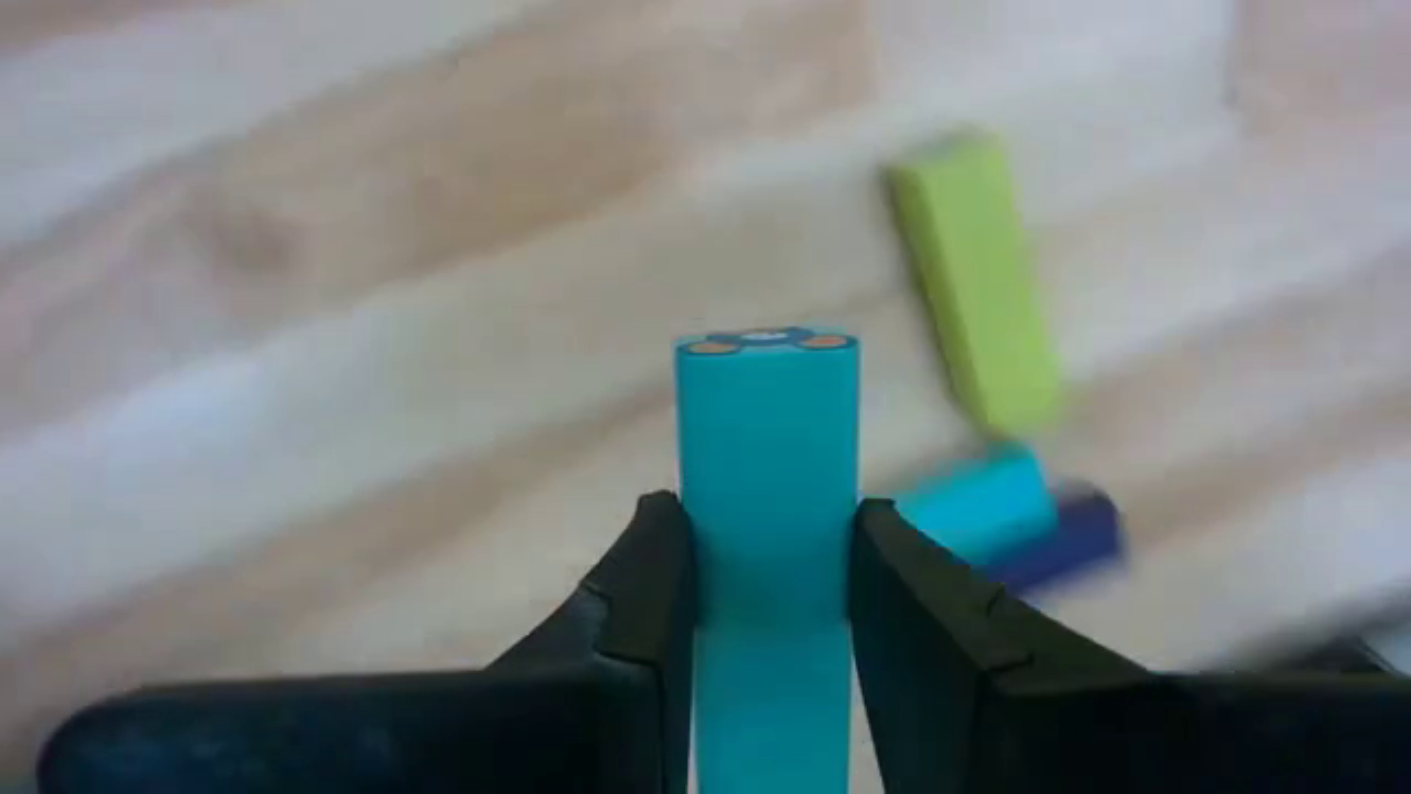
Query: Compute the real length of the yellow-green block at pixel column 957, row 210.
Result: 7.9 cm
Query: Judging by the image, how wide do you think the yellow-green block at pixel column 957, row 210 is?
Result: 2.5 cm
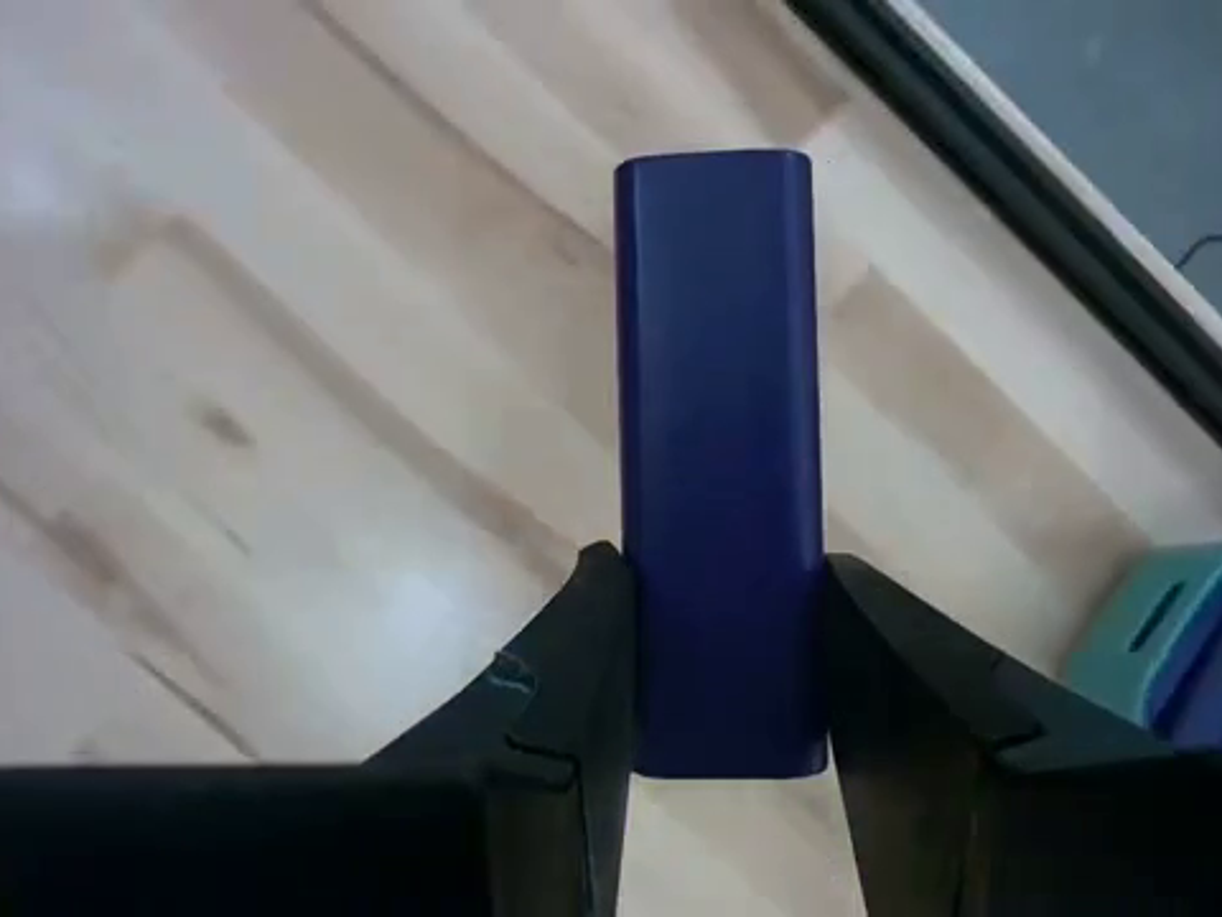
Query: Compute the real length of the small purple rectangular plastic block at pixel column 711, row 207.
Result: 7.6 cm
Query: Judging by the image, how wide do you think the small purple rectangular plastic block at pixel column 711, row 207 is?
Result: 2.4 cm
